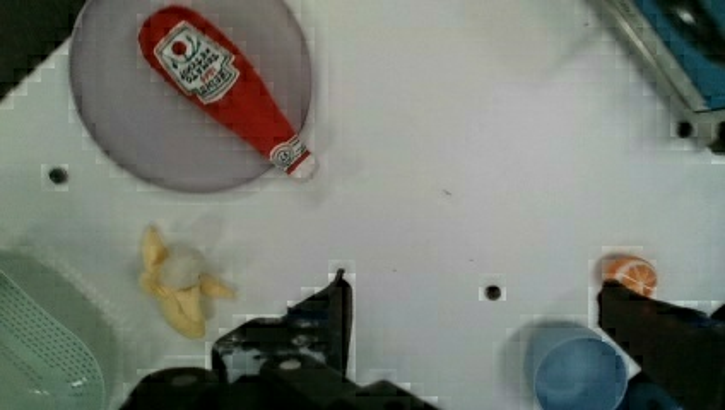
Pixel x=537, y=344 is at a depth of 56 cm.
Pixel x=65, y=233 has a depth from the camera of 56 cm.
The segment joining pixel x=442, y=279 and pixel x=601, y=169 has a length of 21 cm.
Seen from the camera, pixel x=442, y=279 lies at a depth of 58 cm.
Measured point to point, pixel x=411, y=241 and pixel x=65, y=233 are 37 cm apart.
Seen from the camera, pixel x=541, y=332 lies at a depth of 57 cm.
